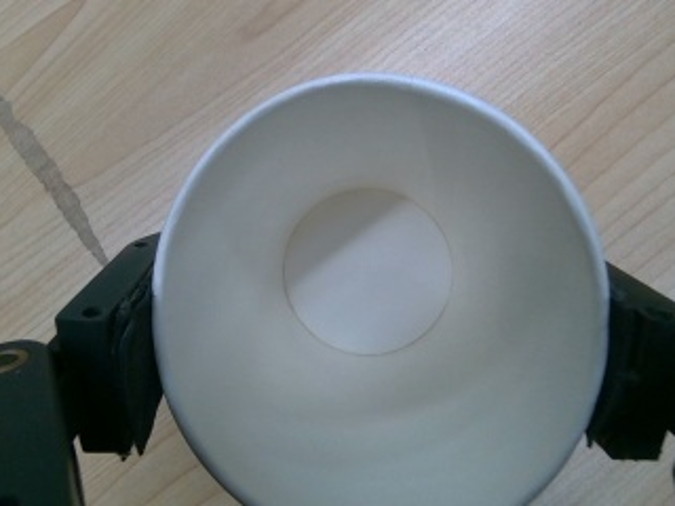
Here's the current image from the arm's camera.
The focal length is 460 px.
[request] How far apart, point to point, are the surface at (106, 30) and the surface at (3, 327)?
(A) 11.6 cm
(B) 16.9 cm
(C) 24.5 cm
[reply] (A) 11.6 cm
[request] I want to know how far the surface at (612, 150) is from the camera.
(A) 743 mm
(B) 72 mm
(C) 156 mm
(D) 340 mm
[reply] (C) 156 mm
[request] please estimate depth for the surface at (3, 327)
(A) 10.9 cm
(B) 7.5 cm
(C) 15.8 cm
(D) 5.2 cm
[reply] (C) 15.8 cm
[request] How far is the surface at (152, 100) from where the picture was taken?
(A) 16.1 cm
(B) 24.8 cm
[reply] (A) 16.1 cm
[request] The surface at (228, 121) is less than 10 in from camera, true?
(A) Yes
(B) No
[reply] (A) Yes
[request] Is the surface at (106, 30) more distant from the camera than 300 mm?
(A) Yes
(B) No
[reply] (B) No
